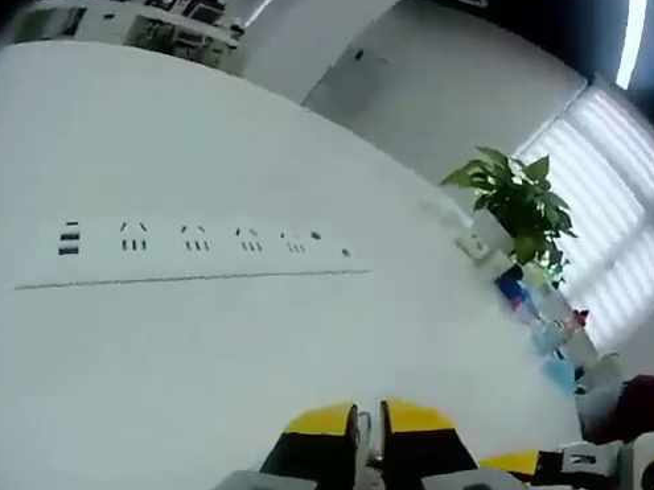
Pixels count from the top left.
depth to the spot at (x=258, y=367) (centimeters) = 13.2
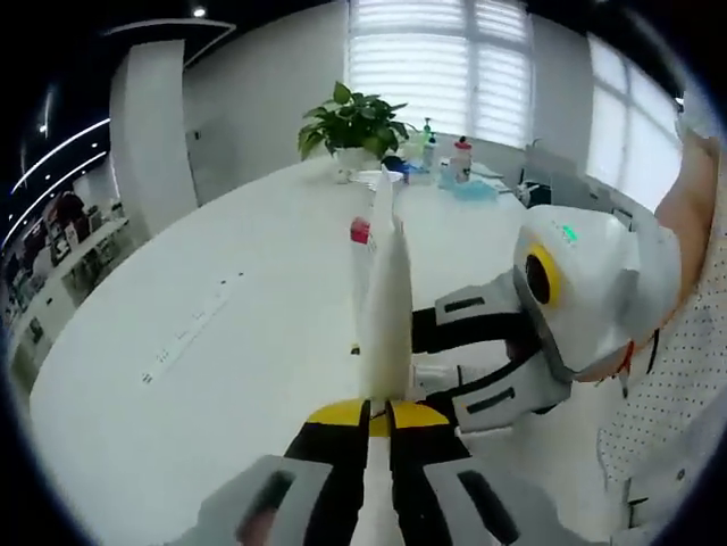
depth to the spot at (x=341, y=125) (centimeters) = 66.5
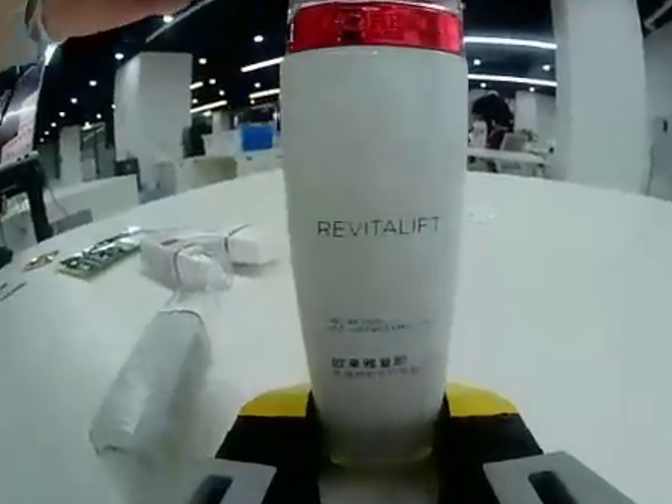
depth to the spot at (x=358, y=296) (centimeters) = 6.7
